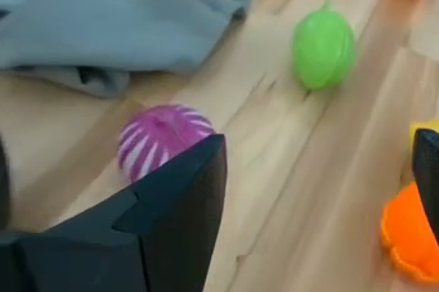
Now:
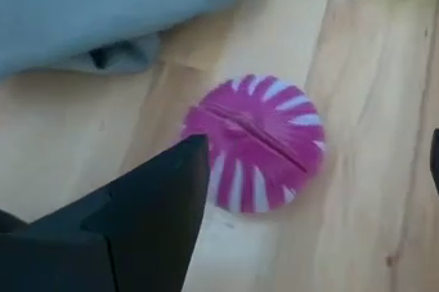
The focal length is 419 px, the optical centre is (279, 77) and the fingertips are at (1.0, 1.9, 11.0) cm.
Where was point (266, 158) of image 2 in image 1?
[175, 146]
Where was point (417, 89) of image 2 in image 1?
[293, 157]
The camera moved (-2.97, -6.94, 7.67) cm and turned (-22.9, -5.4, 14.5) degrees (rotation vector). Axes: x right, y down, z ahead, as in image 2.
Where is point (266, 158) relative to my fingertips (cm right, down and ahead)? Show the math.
Same point in image 1: (175, 146)
Lens distortion: small
With the camera's turn undone = (175, 146) rotated by (22.9, 5.4, -14.5) degrees = (215, -3)
Parallax in y = -3 − 158 = -161 px
Pixels from centre = -3 − 77 = -80 px
Depth = (focal length × move down − pixels from centre × move ahead) / parallax = (419 × (-6.94) − (-80) × 7.67) / (-161) = (-2907.86 − (-613.6)) / (-161) = -2294.26 / (-161) = 14.3 cm
Right of the camera = (x − centre x) × depth / focal length = (266 − 279) × 14.3 / 419 = -0.4 cm
Down from the camera = (y − centre y) × depth / focal length = (158 − 77) × 14.3 / 419 = 2.8 cm
Offset = (right, down, depth) − fingertips = (-0.4, 2.8, 14.3) − (1.0, 1.9, 11.0) = (-1.4, 0.9, 3.3) cm
If I closed now, would that point be between the fingertips? no
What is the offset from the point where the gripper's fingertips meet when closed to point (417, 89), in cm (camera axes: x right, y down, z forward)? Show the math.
Same point in image 1: (293, 157)
Lens distortion: small
With the camera's turn undone = (293, 157) rotated by (22.9, 5.4, -14.5) degrees = (331, -22)
Parallax in y = -22 − 89 = -111 px
Pixels from centre = -22 − 77 = -99 px
Depth = (focal length × move down − pixels from centre × move ahead) / parallax = (419 × (-6.94) − (-99) × 7.67) / (-111) = (-2907.86 − (-759.33)) / (-111) = -2148.53 / (-111) = 19.4 cm
Right of the camera = (x − centre x) × depth / focal length = (417 − 279) × 19.4 / 419 = 6.4 cm
Down from the camera = (y − centre y) × depth / focal length = (89 − 77) × 19.4 / 419 = 0.6 cm
Offset = (right, down, depth) − fingertips = (6.4, 0.6, 19.4) − (1.0, 1.9, 11.0) = (5.4, -1.3, 8.4) cm
If I closed now, would that point be between the fingertips? no
